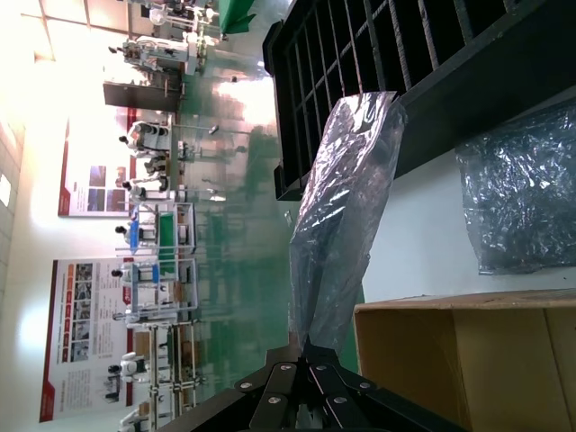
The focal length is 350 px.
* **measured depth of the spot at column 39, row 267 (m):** 6.22
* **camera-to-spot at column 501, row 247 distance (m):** 0.39
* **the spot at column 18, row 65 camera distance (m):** 6.10
